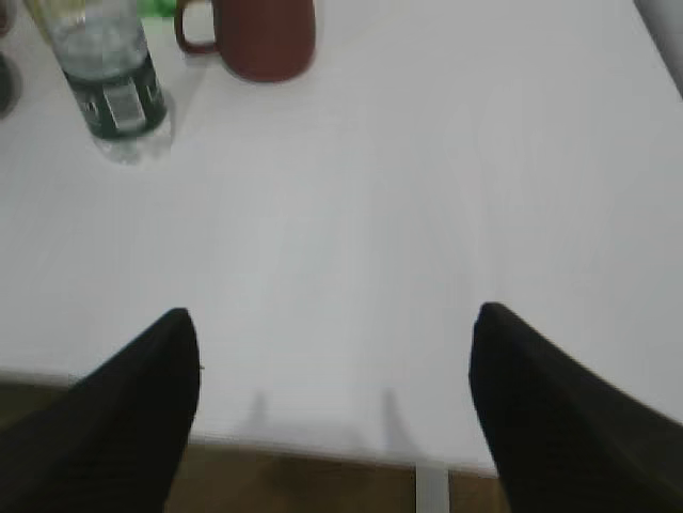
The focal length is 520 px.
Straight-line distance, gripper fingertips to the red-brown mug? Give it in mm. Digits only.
310
